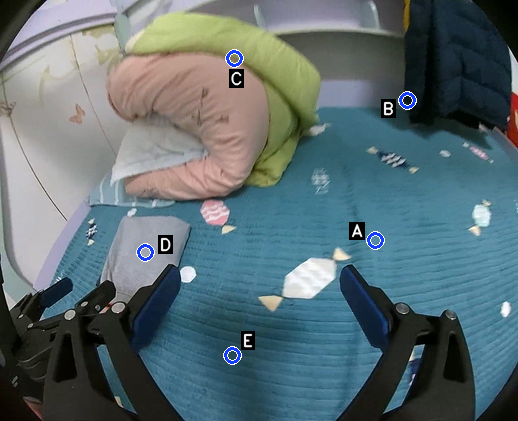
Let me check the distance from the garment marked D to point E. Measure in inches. 11.0
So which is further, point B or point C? point B
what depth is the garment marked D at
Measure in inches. 14.8
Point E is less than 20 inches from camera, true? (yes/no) yes
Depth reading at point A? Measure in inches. 12.8
